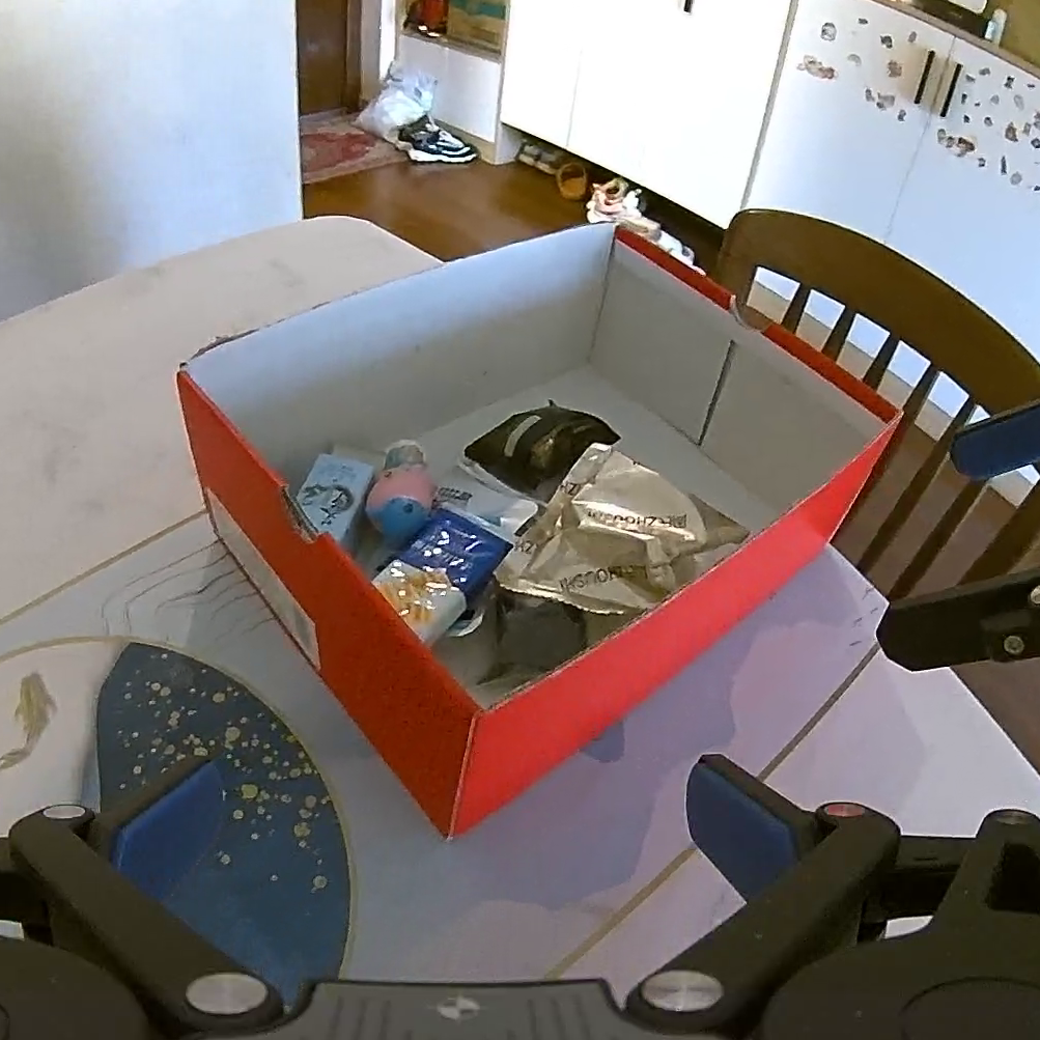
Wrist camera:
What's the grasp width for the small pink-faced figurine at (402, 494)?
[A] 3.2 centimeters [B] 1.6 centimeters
[A] 3.2 centimeters
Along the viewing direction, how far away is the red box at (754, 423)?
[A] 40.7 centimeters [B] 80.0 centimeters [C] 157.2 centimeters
[A] 40.7 centimeters
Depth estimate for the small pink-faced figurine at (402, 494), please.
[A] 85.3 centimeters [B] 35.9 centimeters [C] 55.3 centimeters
[B] 35.9 centimeters
